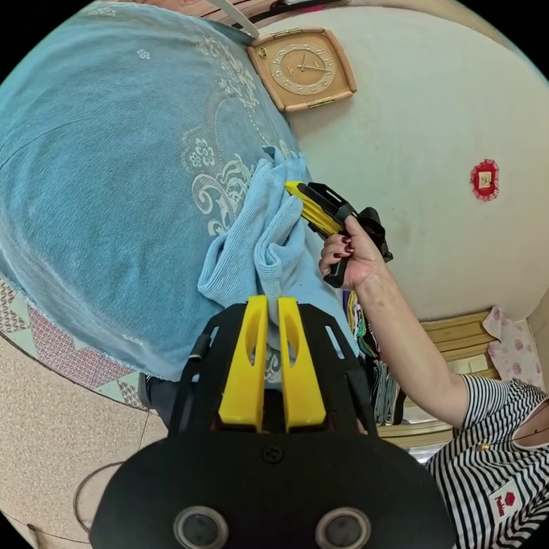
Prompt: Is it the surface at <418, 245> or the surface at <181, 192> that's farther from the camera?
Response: the surface at <418, 245>

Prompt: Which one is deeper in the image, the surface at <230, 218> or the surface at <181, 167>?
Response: the surface at <230, 218>

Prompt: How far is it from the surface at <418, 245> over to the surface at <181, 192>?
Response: 168.8 centimeters

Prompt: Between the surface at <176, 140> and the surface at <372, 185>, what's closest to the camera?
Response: the surface at <176, 140>

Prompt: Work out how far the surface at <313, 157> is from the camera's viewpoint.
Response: 106.4 centimeters

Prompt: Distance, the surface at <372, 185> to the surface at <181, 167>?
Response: 124.4 centimeters

